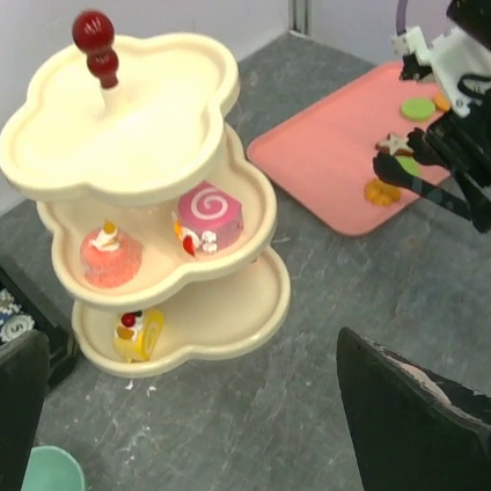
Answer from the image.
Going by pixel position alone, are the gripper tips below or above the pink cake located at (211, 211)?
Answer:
Below
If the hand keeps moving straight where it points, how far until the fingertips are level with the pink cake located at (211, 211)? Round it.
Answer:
24 cm
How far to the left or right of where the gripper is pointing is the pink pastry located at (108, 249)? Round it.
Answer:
Left 7 cm
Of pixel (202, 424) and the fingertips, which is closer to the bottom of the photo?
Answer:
Pixel (202, 424)
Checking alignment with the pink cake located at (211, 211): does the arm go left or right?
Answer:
Right
